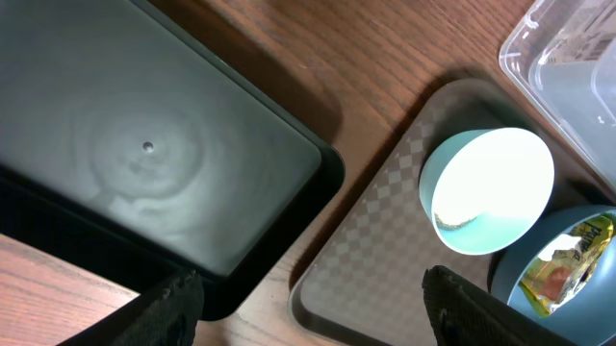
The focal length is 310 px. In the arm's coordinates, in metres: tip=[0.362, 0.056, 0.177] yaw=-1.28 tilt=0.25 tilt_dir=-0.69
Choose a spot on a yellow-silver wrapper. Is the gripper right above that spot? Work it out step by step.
Yellow-silver wrapper: at (556, 275)
Where the gripper would land: (264, 146)
Offset right in the image: about 0.294 m
Offset up in the image: about -0.139 m
Image right, in the arm's axes = (cos(yaw), sin(yaw)) = (cos(-1.28), sin(-1.28)) = (0.287, -0.958)
Image up, in the arm's axes = (-sin(yaw), cos(yaw)) = (0.958, 0.287)
Move = offset right * image right + offset up * image up = 0.294 * (0.287, -0.958) + (-0.139) * (0.958, 0.287) = (-0.049, -0.322) m
Target = tip + move = (0.362, 0.056) + (-0.049, -0.322) = (0.313, -0.266) m
Distance to move = sqrt((-0.049)^2 + (-0.322)^2) = 0.326 m
Lined up (within 0.02 m)? 0.326 >= 0.02, so no
